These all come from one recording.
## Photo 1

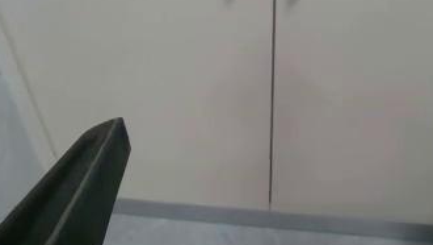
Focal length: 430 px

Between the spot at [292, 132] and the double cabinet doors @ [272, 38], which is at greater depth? the spot at [292, 132]
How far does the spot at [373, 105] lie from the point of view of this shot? 61.7cm
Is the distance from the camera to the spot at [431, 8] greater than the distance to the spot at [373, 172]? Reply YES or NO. NO
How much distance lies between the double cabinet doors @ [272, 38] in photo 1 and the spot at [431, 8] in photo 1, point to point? 20.4cm
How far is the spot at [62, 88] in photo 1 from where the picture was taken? 70.4cm
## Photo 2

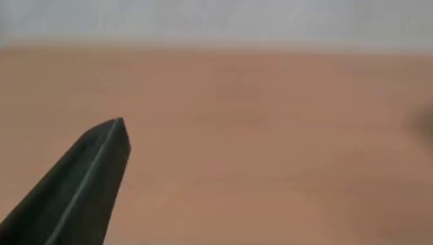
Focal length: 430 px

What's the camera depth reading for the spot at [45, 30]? 95.8cm
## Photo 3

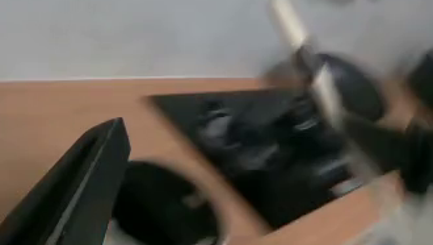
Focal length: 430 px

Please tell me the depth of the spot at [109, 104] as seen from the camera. 81.6cm
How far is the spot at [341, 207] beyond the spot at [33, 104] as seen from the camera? 19.2cm
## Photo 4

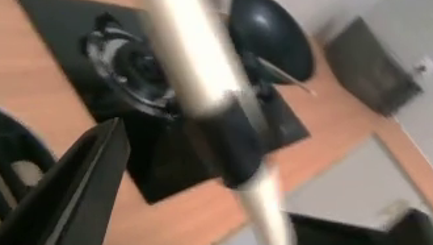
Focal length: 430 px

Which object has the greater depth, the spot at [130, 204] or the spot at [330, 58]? the spot at [330, 58]
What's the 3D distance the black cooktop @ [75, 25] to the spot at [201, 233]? 38.2cm
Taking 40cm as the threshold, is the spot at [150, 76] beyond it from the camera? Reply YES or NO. YES
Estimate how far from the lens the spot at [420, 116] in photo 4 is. 177.2cm
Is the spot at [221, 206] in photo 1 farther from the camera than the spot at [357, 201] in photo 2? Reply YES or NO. YES
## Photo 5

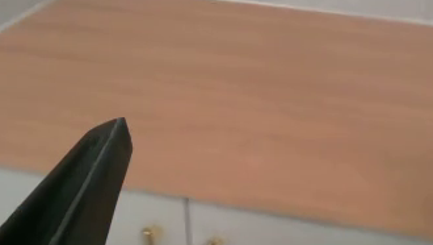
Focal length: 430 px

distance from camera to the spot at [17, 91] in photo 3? 72.1cm
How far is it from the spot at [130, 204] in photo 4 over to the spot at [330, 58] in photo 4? 126.9cm
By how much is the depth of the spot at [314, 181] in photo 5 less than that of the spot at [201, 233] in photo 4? 17.4cm
